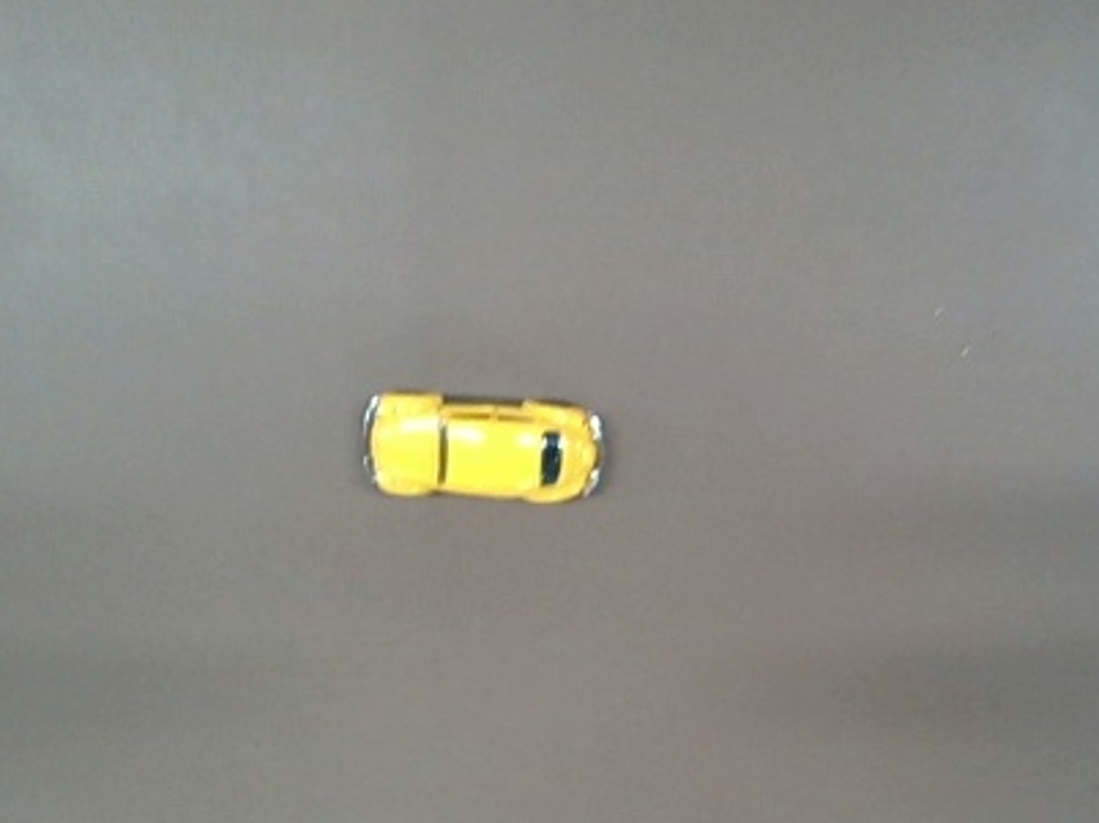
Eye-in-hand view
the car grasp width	4 cm
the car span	11 cm
